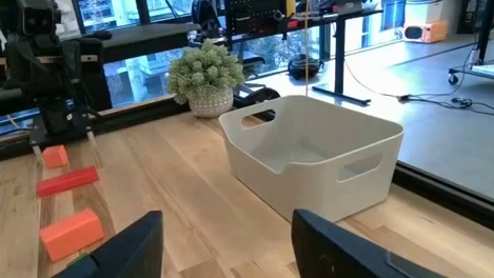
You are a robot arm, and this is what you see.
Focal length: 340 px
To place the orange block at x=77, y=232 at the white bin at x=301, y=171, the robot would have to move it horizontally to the right in the image.
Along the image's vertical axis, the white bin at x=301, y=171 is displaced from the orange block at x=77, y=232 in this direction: up.
